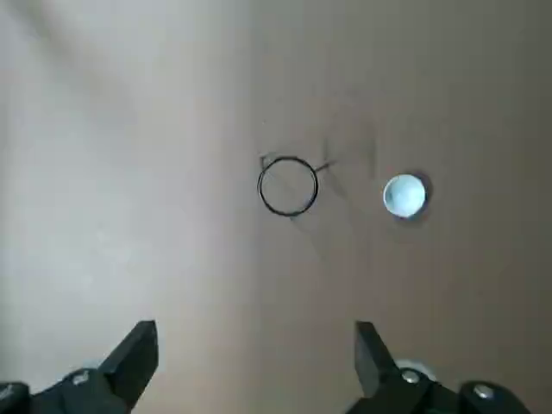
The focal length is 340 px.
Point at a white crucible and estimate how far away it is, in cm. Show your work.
Pixel: (403, 194)
Edges: (383, 196), (426, 196)
Apparent size = 426 - 383 = 43 px
Physical size ≈ 6.7 cm
Depth = focal length · physical size / apparent size = 340 · 6.7 / 43 = 53.0 cm
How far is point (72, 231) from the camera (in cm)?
62.0
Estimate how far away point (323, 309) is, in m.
0.601
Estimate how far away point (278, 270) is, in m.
0.598
